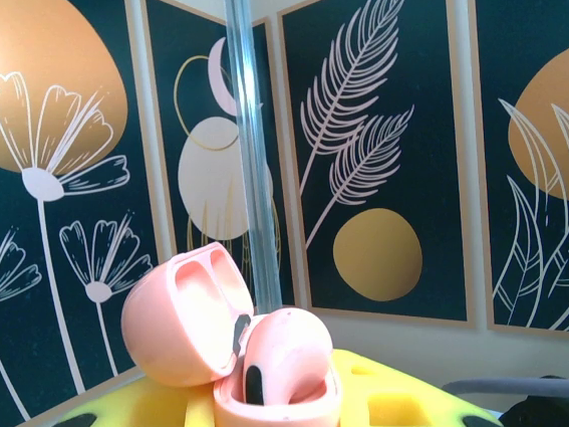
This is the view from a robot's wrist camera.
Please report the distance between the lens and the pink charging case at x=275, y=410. 5.6 cm.
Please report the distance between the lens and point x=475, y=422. 6.0 cm.
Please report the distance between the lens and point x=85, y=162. 57.3 cm.
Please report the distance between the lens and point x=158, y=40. 69.8 cm.
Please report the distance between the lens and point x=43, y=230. 51.7 cm.
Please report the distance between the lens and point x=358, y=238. 78.2 cm.
